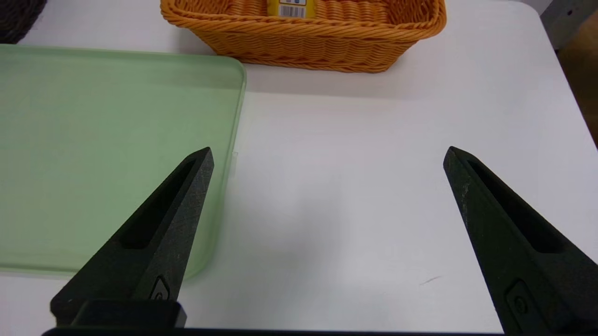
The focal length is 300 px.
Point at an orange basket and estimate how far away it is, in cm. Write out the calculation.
Position in the image: (362, 31)
Edge pixels: (198, 36), (431, 36)
Size in pixels = 431 - 198 = 233 px
Real size: about 24.4 cm
Depth = focal length * real size / size in pixels = 300 * 24.4 / 233 = 31.4 cm
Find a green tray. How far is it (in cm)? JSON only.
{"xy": [110, 112], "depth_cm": 35.2}
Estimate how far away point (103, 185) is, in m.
0.31
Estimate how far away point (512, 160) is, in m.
0.33
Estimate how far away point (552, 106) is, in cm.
36.8
